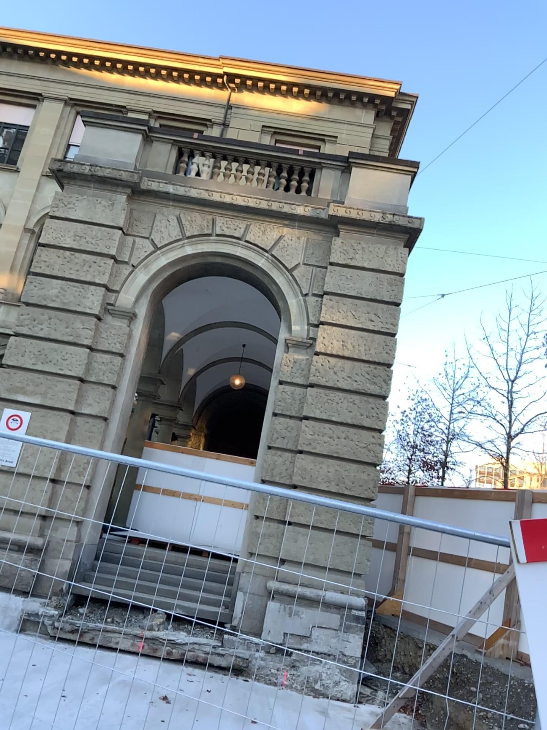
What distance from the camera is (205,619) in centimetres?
262

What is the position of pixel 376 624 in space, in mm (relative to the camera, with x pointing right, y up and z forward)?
(414, -1068, 2428)

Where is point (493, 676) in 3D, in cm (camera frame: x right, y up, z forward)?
(82, -118, 225)

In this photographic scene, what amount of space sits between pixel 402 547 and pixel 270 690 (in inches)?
30.1

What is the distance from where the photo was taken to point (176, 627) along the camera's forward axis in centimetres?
263

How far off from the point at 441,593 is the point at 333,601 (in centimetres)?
43

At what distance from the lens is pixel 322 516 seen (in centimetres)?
258

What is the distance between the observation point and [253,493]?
8.88 feet

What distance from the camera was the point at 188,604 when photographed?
8.68 ft

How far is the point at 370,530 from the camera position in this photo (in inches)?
98.7

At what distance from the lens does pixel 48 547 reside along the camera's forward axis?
295cm

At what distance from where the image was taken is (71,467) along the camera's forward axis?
3.04m

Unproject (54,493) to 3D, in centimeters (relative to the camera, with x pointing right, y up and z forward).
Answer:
(-109, -68, 302)

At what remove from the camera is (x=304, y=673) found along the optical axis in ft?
8.06
